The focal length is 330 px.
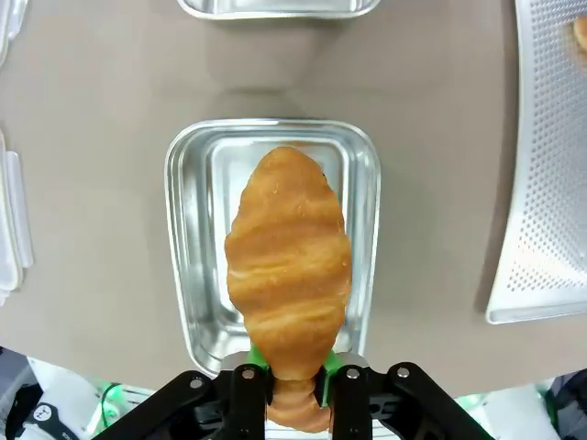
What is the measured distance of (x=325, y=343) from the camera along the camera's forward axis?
0.352 feet

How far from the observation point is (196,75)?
210mm

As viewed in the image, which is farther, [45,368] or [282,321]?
[45,368]

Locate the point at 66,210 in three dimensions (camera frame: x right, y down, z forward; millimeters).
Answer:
(-202, -14, 242)

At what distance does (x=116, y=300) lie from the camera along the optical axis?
27.0cm

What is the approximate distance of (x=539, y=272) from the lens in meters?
0.257

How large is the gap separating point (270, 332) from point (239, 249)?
0.098ft

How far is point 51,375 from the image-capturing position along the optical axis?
1.523ft

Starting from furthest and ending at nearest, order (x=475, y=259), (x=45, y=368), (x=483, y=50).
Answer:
(x=45, y=368) → (x=475, y=259) → (x=483, y=50)

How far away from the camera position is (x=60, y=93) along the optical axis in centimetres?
20.9

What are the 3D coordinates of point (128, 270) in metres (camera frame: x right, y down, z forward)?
(-0.145, 0.038, 0.260)

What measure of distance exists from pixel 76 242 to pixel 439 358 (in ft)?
1.175

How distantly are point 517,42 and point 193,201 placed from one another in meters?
0.276

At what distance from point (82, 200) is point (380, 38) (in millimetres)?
265

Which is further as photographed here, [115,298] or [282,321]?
[115,298]

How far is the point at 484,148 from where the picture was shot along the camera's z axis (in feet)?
0.732

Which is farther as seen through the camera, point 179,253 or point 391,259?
point 391,259

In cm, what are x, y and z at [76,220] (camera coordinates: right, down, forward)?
(-19.1, -0.6, 24.5)

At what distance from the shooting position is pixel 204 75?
0.210 metres

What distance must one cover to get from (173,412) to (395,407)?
6.8 cm

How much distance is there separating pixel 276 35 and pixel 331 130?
3.14 inches

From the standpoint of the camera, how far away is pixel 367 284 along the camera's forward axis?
0.672 ft

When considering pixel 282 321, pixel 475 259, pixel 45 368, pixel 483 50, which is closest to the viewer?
pixel 282 321
